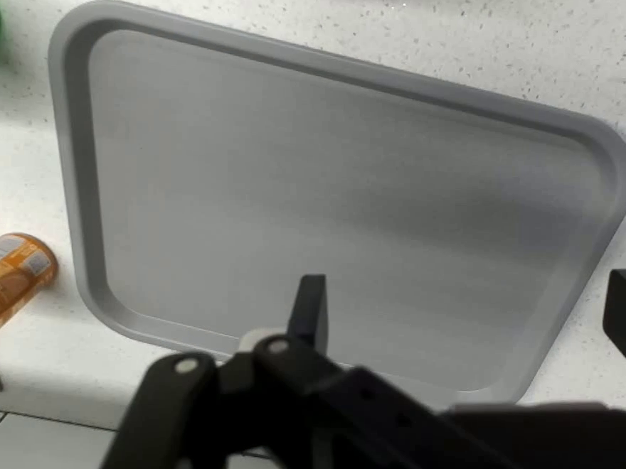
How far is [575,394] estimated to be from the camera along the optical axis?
0.46 m

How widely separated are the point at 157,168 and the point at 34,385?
35.3cm

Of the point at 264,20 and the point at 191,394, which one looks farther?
the point at 264,20

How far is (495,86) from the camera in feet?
1.10

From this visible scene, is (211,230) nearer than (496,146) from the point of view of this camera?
No

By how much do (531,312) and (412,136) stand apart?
18.6 cm

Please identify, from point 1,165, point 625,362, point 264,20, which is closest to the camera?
point 264,20

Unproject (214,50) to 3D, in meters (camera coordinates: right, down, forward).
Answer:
(-0.067, -0.126, 0.365)

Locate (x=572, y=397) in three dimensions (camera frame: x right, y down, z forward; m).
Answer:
(0.243, 0.154, 0.465)

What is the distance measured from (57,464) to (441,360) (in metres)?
0.45

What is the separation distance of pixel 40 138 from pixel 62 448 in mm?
379

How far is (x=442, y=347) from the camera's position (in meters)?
0.46

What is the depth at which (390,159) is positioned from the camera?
0.38m

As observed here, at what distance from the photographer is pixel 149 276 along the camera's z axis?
19.20 inches

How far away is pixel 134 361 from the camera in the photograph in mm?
563

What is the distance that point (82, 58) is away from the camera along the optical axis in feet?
1.26

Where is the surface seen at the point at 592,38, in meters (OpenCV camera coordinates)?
(0.174, -0.122, 0.307)

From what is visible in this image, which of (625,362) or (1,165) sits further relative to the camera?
(1,165)

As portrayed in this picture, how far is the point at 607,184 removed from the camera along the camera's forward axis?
1.127 feet

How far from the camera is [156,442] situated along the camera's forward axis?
0.287ft

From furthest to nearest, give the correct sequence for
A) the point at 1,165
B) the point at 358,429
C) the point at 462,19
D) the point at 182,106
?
the point at 1,165 > the point at 182,106 > the point at 462,19 > the point at 358,429

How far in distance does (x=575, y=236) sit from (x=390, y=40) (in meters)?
0.20

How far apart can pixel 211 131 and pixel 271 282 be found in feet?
0.46
